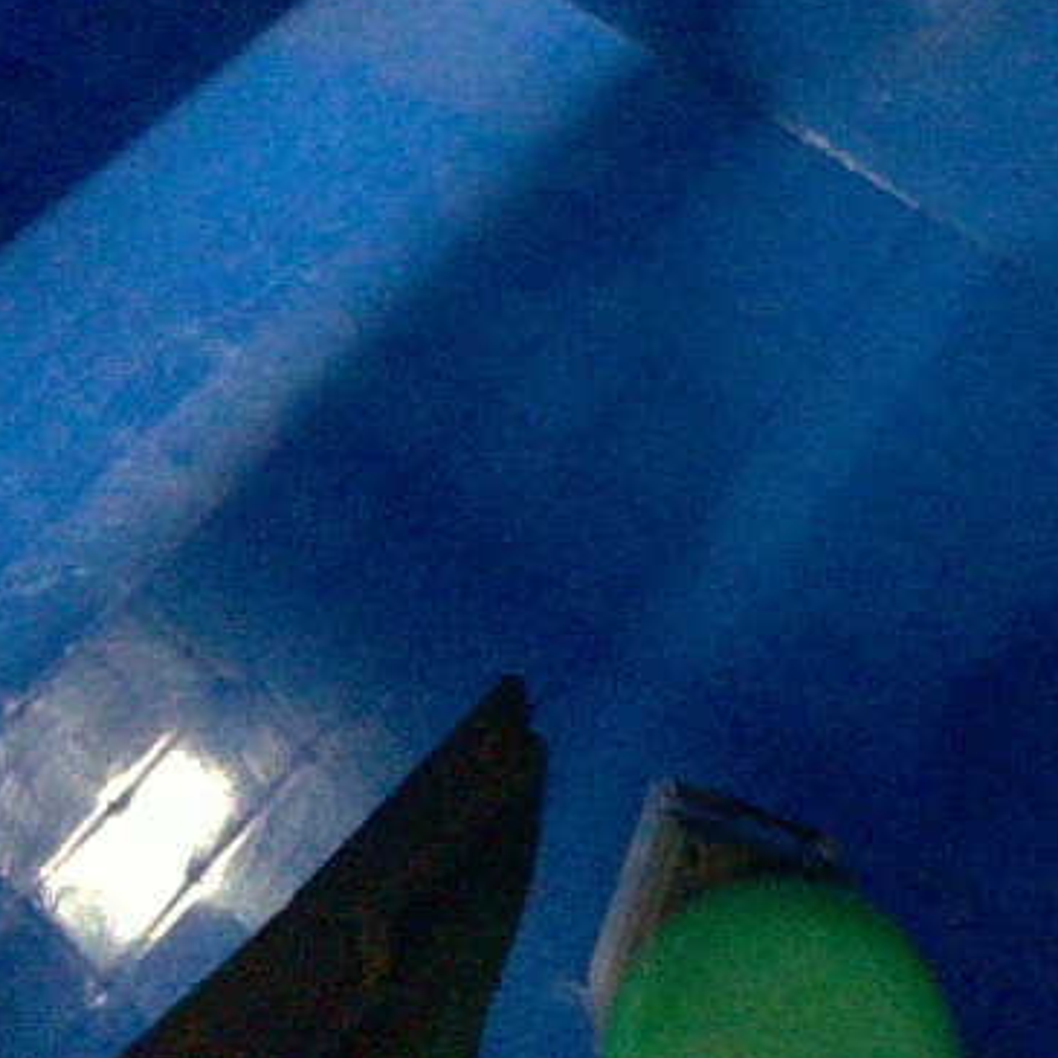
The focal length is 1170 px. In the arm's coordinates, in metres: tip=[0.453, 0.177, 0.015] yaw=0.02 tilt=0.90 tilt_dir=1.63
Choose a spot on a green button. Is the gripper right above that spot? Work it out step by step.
Green button: pixel (778, 1007)
Going straight down, the gripper lands at: (792, 827)
Gap right in the image ≈ -0.003 m
Gap up in the image ≈ -0.023 m
Image right, in the arm's axes = (cos(yaw), sin(yaw)) = (cos(0.02), sin(0.02)) = (1.000, 0.020)
Image up, in the arm's axes = (-sin(yaw), cos(yaw)) = (-0.020, 1.000)
Move = gap right · image right + gap up · image up = -0.003 · (1.000, 0.020) + (-0.023) · (-0.020, 1.000) = (-0.003, -0.023) m
Target = tip + move = (0.453, 0.177) + (-0.003, -0.023) = (0.450, 0.154) m
Distance to move = √((-0.003)² + (-0.023)²) = 0.023 m
Lined up (within 0.02 m)? 0.023 ≥ 0.02, so no
